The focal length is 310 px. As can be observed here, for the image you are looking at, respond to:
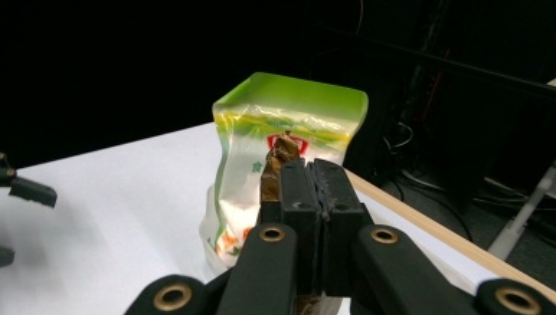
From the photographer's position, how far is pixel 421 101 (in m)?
1.75

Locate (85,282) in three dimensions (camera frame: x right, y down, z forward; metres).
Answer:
(-0.195, 0.127, 0.311)

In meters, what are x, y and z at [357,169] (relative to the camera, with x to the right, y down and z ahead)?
(0.393, 0.057, 1.540)

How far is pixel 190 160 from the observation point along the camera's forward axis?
1.702 feet

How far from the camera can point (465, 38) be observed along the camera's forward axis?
1.55 meters

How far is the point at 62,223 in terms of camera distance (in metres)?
0.37

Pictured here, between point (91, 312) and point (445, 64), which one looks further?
point (445, 64)

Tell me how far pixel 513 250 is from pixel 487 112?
2.085ft

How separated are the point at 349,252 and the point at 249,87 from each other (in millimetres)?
234

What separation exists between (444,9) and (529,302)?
1821 millimetres

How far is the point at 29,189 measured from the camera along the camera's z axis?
12.27 inches

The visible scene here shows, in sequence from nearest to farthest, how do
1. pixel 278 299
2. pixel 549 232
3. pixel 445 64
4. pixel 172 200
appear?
pixel 278 299, pixel 172 200, pixel 445 64, pixel 549 232

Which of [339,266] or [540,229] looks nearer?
[339,266]

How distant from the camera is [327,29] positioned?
49.94 inches

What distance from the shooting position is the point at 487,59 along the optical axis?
1.35 meters

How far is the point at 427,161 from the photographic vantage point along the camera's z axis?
1.78m

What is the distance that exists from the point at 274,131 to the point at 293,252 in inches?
9.68

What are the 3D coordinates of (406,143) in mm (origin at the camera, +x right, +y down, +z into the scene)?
(686, -76, 1663)

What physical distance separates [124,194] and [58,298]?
0.525 ft

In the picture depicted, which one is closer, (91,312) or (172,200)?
(91,312)

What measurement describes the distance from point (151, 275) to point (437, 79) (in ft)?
5.77

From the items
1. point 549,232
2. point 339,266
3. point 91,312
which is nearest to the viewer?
point 339,266

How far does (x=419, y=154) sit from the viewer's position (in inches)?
71.14
